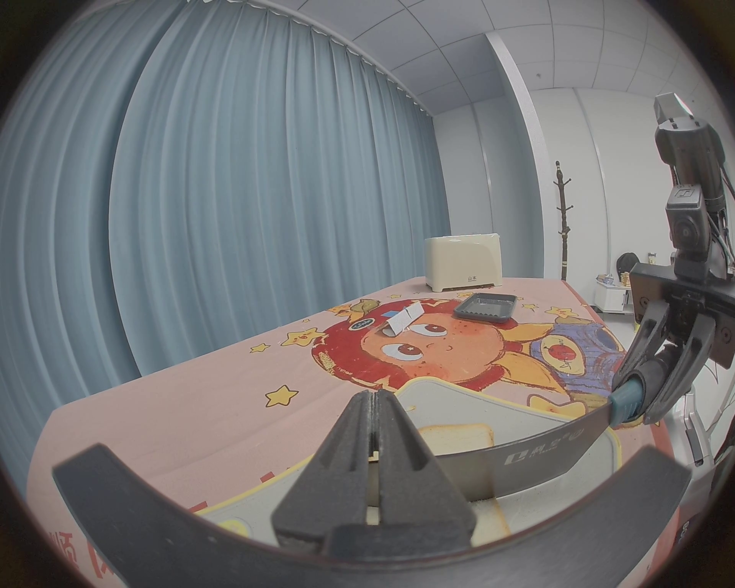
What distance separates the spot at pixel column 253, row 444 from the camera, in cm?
12.7 cm
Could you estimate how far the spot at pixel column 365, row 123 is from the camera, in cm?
128.5 cm
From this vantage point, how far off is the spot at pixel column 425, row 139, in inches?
82.6 in
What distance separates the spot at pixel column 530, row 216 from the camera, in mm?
1976 mm
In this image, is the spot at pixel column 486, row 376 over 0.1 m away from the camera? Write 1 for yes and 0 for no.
1
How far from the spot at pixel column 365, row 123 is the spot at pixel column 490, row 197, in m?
1.920 m
